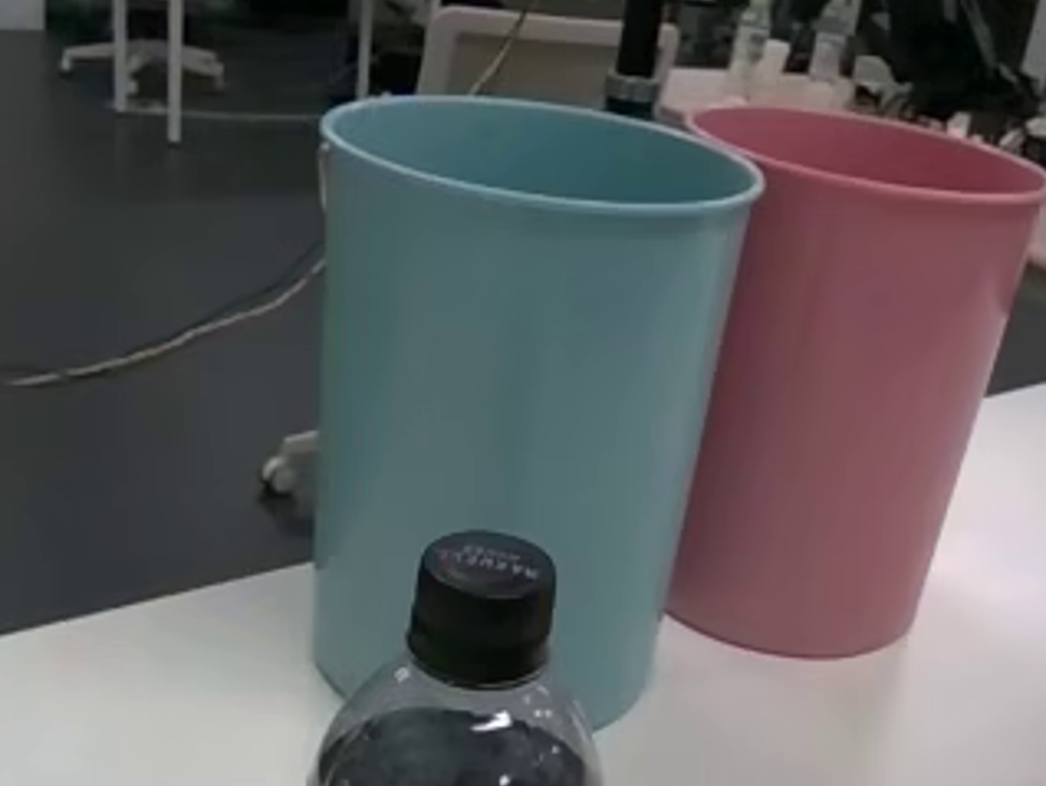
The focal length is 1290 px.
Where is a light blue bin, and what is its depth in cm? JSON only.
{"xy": [534, 323], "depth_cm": 42.8}
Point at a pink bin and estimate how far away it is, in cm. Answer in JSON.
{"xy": [870, 307], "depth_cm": 51.8}
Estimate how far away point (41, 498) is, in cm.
235.8
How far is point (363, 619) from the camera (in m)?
0.50
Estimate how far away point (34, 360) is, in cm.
287.5
